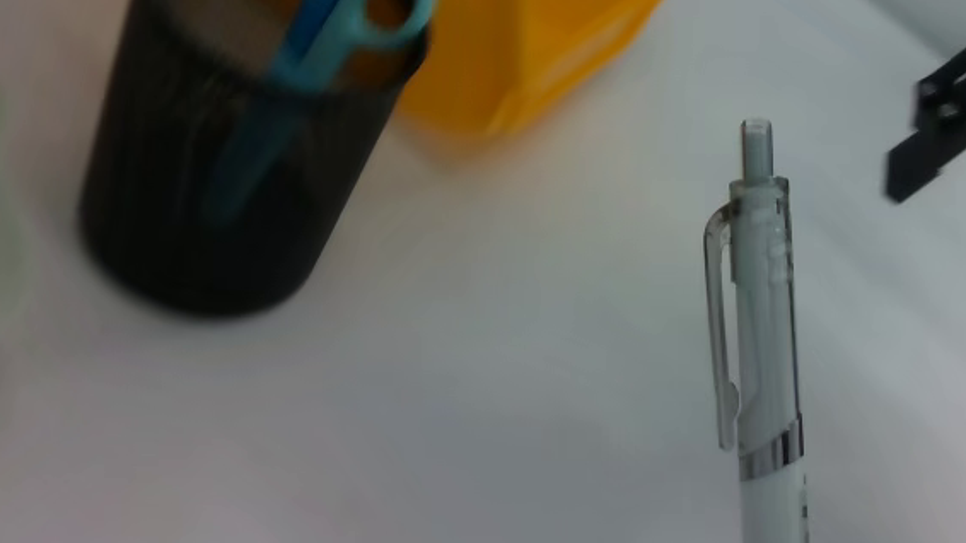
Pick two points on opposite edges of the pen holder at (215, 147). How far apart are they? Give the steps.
Real size ≈ 7.6 cm
Edge pixels: (119, 46), (359, 173)
Size in pixels = √((359 - 119)² + (173 - 46)²) = 272 px
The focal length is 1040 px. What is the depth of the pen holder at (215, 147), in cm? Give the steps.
Depth = focal length × real size / size in pixels = 1040 × 7.6 / 272 = 29.1 cm
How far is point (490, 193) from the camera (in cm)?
42.8
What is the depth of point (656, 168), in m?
0.490
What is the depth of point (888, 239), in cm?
53.8
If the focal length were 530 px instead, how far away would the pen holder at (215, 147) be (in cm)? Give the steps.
Depth = focal length × real size / size in pixels = 530 × 7.6 / 272 = 14.8 cm
